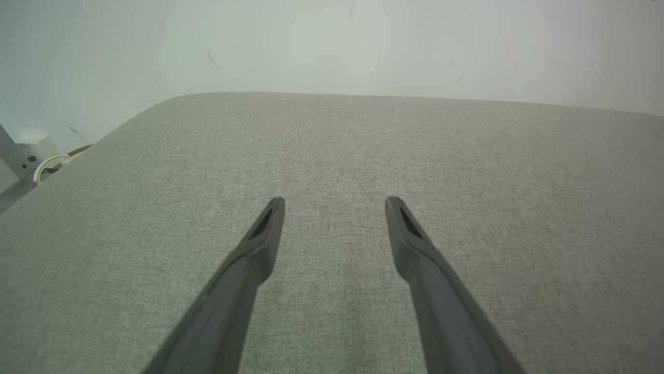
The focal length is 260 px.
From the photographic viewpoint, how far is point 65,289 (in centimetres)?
16.0

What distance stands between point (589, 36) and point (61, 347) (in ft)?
3.037

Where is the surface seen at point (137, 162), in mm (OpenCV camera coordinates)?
(-203, -20, 260)

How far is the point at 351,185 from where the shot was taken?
8.85 inches

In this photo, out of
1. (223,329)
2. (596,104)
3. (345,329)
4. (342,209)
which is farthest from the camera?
(596,104)

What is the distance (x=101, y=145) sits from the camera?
0.306 m

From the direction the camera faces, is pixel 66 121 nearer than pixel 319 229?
No

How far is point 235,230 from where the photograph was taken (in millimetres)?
192

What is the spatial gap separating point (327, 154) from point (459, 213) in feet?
0.431

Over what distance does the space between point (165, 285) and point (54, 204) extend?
6.38 inches

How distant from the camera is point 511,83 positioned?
595mm

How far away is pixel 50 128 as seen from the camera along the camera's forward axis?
0.671 metres

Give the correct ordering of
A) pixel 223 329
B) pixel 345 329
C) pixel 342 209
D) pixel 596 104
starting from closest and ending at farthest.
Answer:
1. pixel 223 329
2. pixel 345 329
3. pixel 342 209
4. pixel 596 104

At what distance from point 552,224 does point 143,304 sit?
0.299m

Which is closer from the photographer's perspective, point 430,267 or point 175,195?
point 430,267

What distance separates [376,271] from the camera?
0.552 feet

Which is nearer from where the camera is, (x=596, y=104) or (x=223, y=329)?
(x=223, y=329)

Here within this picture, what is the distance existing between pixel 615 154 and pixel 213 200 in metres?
0.438

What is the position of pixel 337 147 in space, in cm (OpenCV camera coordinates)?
(0.6, -3.6, 27.1)

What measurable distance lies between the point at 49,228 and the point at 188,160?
0.121 meters

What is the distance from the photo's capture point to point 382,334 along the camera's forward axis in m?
0.146

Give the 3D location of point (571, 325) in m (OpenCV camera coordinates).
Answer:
(0.146, 0.087, 0.146)

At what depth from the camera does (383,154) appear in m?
0.259
